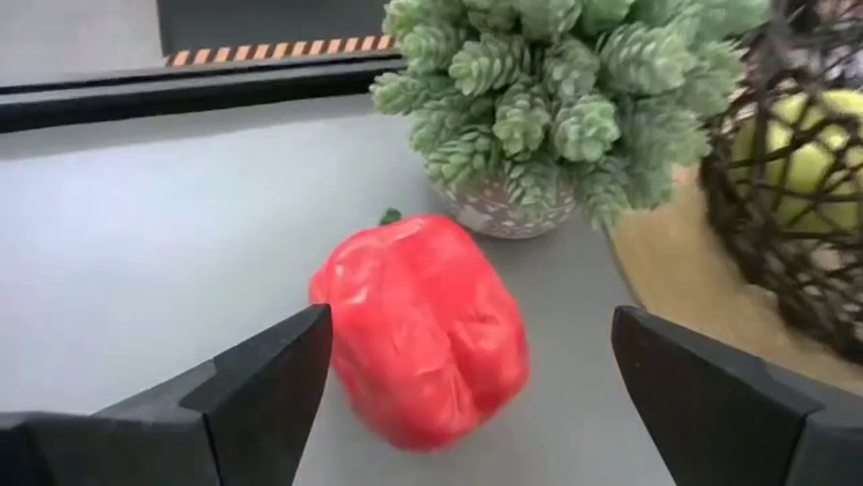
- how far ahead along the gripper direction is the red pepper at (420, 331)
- ~29 millimeters
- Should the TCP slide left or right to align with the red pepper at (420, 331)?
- left
